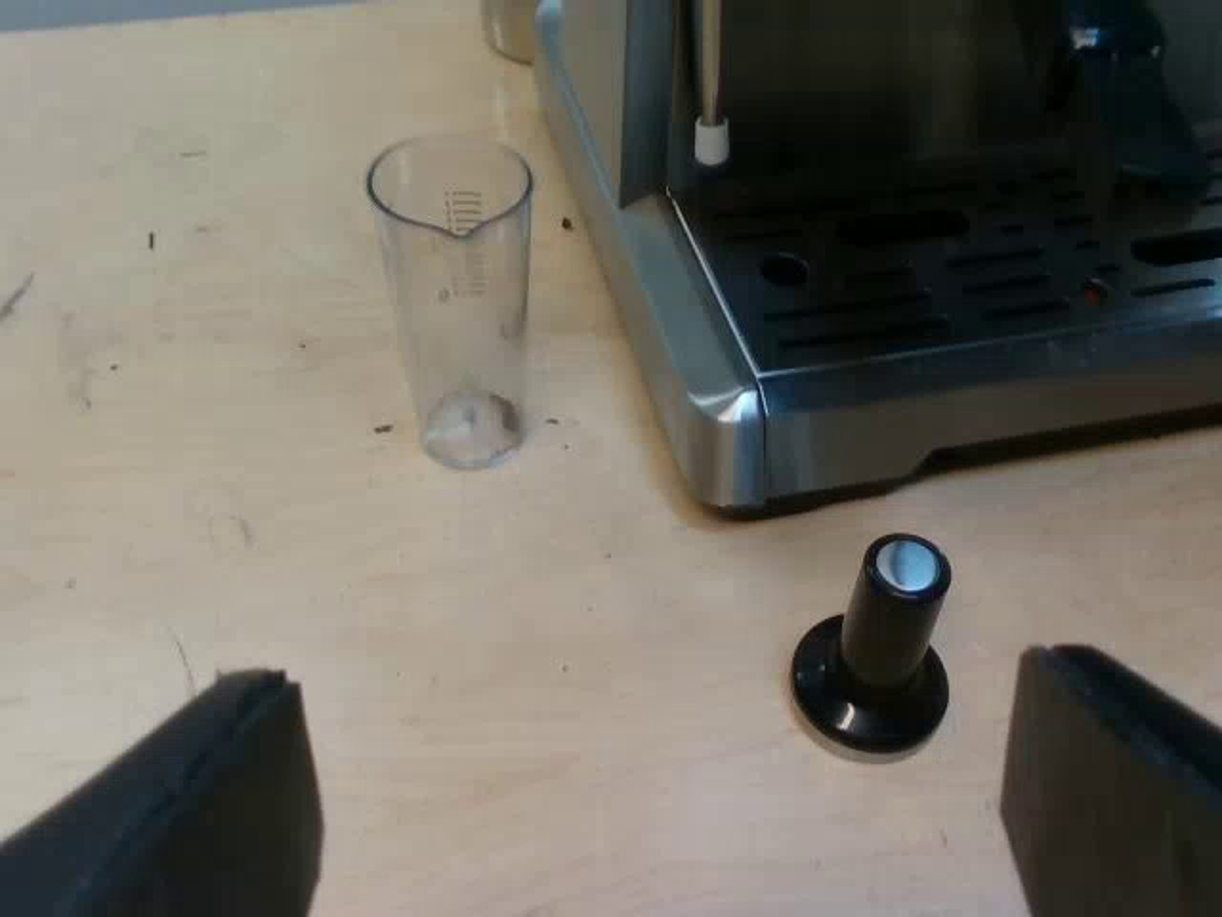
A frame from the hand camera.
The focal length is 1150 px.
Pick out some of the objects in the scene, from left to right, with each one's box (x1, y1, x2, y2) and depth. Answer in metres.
1. clear plastic measuring cup: [367, 136, 533, 468]; 0.395 m
2. silver espresso machine: [535, 0, 1222, 512]; 0.456 m
3. black coffee tamper: [792, 533, 951, 755]; 0.348 m

